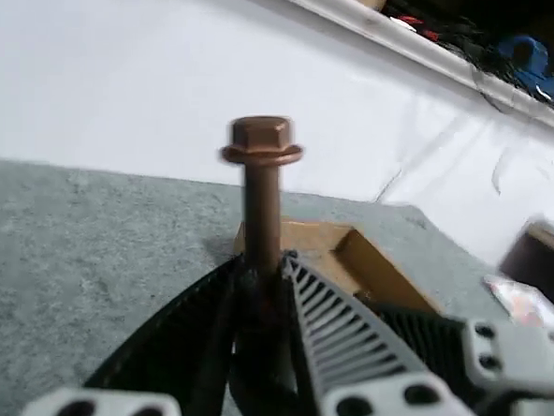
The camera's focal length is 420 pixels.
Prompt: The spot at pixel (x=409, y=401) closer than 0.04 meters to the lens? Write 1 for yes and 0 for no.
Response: 0

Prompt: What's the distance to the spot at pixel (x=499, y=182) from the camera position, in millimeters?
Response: 926 millimeters.

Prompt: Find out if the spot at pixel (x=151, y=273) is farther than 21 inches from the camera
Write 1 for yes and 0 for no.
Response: 0

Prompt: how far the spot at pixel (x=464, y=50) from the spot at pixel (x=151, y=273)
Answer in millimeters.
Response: 547 millimeters.

